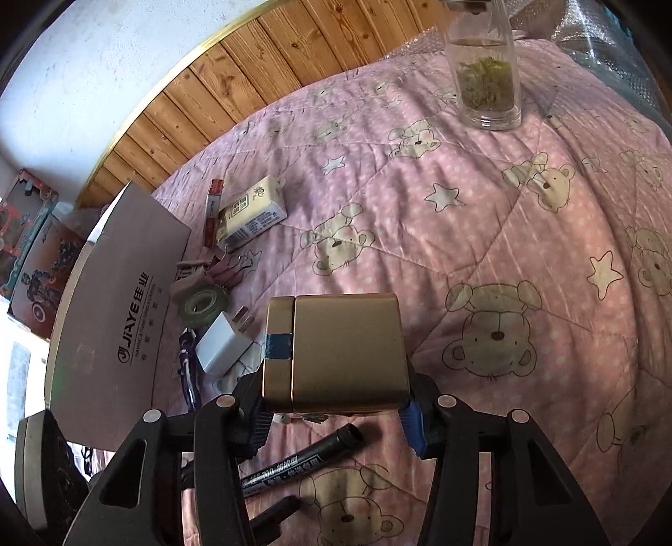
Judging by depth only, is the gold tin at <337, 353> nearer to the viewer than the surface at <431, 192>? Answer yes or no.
yes
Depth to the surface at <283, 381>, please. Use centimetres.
about 8.4 cm
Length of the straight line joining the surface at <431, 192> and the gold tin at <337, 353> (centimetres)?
about 14.6 cm
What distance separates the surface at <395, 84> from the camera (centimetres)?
about 28.9 cm
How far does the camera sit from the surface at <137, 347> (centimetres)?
about 21.7 cm
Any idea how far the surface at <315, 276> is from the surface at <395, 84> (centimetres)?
about 32.4 cm
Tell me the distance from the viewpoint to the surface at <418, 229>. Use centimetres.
about 16.7 cm
